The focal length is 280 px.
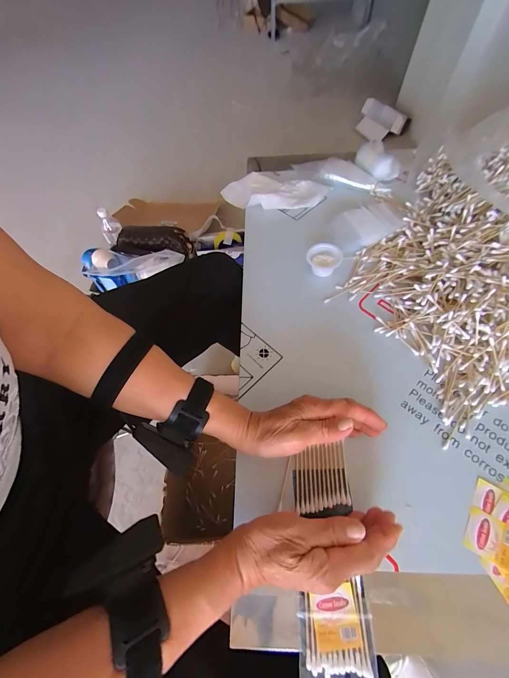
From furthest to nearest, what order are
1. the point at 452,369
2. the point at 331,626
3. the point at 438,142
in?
the point at 438,142
the point at 452,369
the point at 331,626

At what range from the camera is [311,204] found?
53.1cm

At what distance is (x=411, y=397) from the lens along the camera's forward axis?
354 millimetres

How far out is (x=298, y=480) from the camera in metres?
0.317

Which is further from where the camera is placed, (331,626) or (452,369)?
(452,369)

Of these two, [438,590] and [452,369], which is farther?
[452,369]

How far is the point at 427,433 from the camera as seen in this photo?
1.086ft

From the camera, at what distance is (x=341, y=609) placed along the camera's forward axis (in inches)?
10.15

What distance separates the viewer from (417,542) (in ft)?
0.932

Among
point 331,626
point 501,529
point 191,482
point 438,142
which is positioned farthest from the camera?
point 191,482

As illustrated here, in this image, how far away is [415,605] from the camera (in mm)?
260

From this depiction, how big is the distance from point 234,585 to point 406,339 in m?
0.340

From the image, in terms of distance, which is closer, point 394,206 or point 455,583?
point 455,583

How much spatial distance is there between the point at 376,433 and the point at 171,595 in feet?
0.784

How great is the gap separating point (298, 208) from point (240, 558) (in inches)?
20.78

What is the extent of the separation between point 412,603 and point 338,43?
272.5 centimetres

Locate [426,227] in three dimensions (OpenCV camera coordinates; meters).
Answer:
(0.277, -0.180, 0.458)

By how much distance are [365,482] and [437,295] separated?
0.258 meters

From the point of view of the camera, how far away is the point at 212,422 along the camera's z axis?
28.4 cm

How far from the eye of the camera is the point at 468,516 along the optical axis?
29.0 cm

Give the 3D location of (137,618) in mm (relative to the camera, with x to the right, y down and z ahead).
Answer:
(-80, 191, 194)

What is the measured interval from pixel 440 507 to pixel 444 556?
42 mm

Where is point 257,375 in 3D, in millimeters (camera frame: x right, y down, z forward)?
(4, 49, 382)
